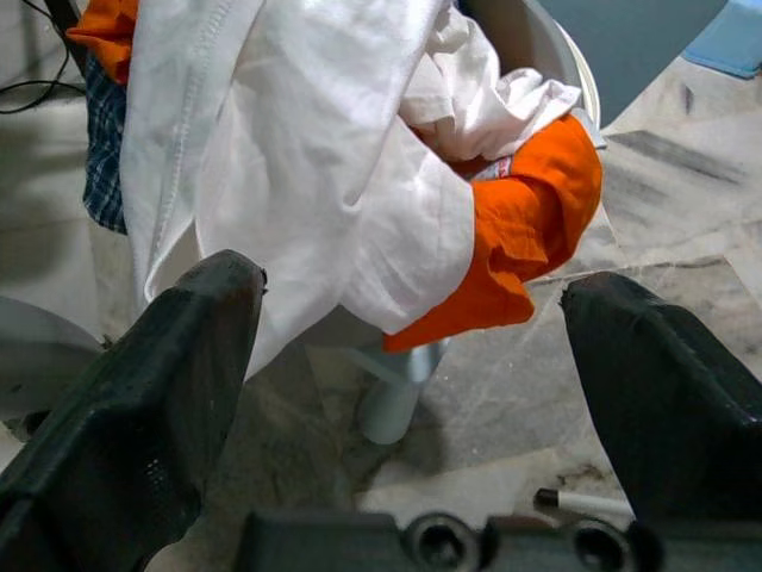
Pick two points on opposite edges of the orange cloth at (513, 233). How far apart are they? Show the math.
Real span: about 15.3 cm
Opposite edges: (457, 332), (577, 121)
Apparent span = sqrt((577 - 457)^2 + (332 - 121)^2) = 243 px
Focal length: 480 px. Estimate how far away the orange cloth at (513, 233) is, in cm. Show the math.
Depth = focal length * real span / apparent span = 480 * 15.3 / 243 = 30.2 cm
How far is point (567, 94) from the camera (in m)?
0.312
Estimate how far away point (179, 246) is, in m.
0.224
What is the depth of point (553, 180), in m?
0.280
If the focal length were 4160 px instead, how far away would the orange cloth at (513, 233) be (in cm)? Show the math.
Depth = focal length * real span / apparent span = 4160 * 15.3 / 243 = 261.9 cm
